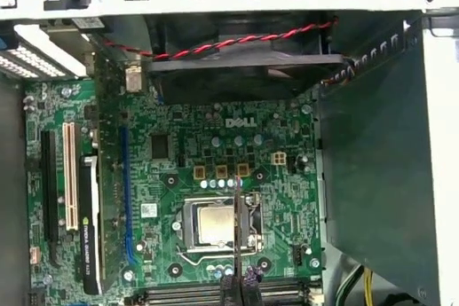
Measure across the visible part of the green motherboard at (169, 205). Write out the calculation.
Actual size ~ 24.2 cm
Endpoints: (28, 205), (317, 205)
Apparent size = 317 - 28 = 289 px
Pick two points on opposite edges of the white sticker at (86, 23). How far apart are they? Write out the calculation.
Actual size ~ 1.3 cm
Endpoints: (74, 23), (102, 23)
Apparent size = 102 - 74 = 28 px
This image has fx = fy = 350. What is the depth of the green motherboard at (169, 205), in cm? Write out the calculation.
Distance = focal length * actual size / apparent size = 350 * 24.2 / 289 = 29.3 cm
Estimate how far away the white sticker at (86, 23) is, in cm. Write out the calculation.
Distance = focal length * actual size / apparent size = 350 * 1.3 / 28 = 16.2 cm
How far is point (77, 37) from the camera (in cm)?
19.9
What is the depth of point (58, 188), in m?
0.286
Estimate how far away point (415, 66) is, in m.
0.170
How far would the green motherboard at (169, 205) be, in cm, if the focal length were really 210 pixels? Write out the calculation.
Distance = focal length * actual size / apparent size = 210 * 24.2 / 289 = 17.6 cm
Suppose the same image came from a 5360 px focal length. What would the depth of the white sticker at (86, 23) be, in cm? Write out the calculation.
Distance = focal length * actual size / apparent size = 5360 * 1.3 / 28 = 248.9 cm
